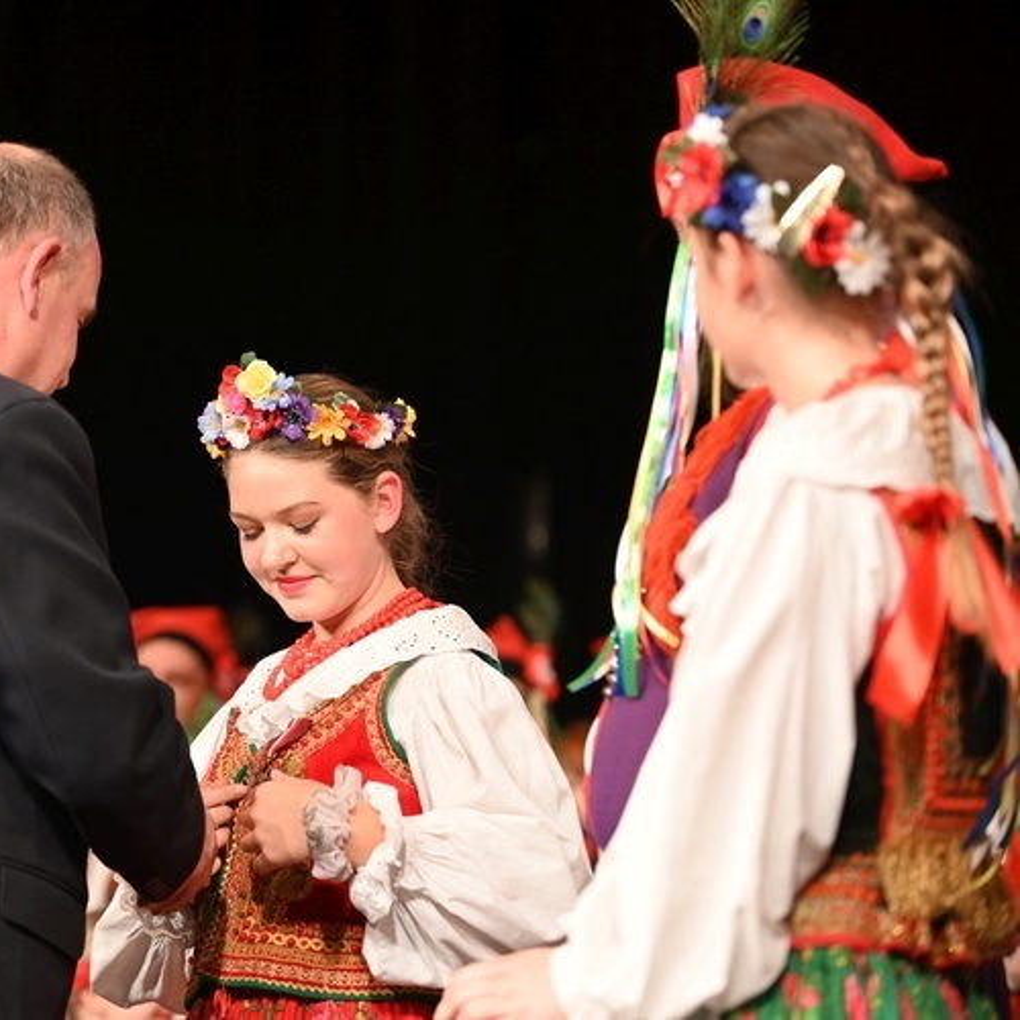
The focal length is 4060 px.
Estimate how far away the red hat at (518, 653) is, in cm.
979.7
